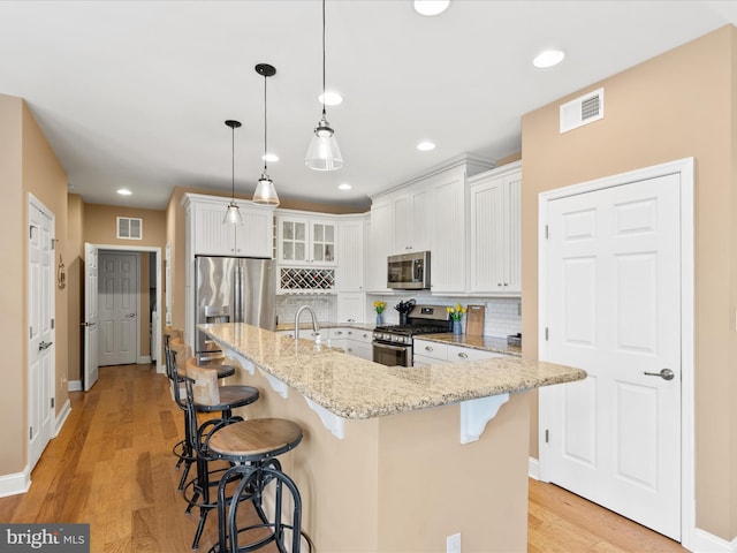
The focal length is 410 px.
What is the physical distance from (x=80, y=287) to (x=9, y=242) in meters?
3.52

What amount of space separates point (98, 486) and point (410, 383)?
9.29ft

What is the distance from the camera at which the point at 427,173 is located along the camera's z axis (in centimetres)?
468

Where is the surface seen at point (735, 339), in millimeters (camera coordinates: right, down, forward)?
(1890, 323, 2129)

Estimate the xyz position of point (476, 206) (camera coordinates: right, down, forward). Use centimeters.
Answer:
(107, -69, 409)

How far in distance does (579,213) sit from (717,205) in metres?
0.76

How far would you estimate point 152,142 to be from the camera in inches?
149

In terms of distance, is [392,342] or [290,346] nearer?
[290,346]

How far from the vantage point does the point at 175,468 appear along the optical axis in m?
3.25

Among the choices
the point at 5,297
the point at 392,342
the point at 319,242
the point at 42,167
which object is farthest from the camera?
the point at 319,242

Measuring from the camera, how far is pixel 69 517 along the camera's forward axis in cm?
255

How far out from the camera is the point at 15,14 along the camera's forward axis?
2031 millimetres

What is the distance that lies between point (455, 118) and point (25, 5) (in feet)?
8.70

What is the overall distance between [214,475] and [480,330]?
284cm

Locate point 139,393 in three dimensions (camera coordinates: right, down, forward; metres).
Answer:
(-3.12, 1.60, 5.64)

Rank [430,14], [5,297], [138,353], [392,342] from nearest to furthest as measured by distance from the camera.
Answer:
1. [430,14]
2. [5,297]
3. [392,342]
4. [138,353]

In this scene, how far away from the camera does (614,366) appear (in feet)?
8.54

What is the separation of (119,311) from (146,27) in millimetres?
6885

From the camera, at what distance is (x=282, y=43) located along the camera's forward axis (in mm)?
2264

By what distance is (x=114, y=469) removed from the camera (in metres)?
3.25

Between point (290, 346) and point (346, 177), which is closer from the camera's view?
point (290, 346)

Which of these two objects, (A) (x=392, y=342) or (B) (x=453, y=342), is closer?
(B) (x=453, y=342)

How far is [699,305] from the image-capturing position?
7.28 feet
